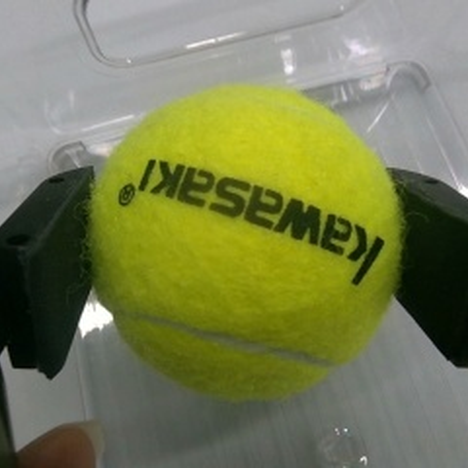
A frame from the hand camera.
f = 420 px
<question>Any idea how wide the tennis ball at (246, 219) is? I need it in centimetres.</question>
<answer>Best guess: 6.5 cm.</answer>
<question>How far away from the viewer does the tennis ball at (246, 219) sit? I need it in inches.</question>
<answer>Close to 3.0 in.</answer>
